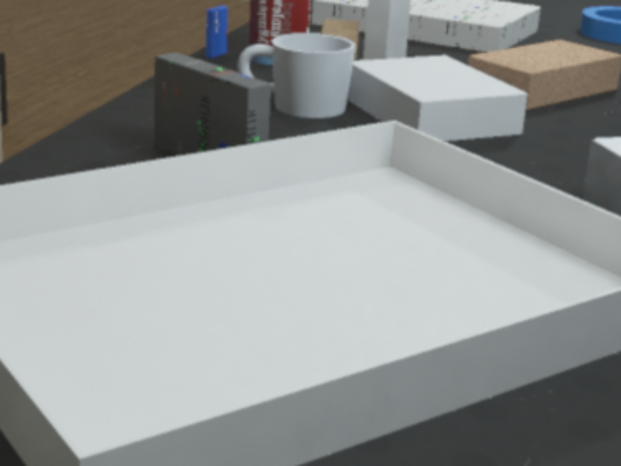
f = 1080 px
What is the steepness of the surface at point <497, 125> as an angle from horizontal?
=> 90°
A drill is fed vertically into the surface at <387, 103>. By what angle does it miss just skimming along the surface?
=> 0°
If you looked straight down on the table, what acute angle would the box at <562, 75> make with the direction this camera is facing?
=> 48°
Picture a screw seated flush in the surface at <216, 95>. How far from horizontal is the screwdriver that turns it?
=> 0°
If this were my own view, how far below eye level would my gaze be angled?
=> 23°
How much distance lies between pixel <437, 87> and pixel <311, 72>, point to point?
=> 11 centimetres
